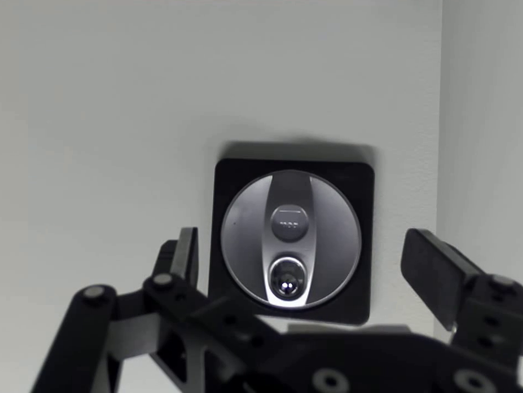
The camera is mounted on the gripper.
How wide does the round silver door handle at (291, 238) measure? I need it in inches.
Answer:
approx. 3.1 in
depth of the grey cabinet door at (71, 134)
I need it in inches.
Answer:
approx. 9.7 in
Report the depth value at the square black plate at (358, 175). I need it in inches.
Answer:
approx. 8.4 in
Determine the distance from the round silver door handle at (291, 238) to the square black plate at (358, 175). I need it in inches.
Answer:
approx. 2.1 in
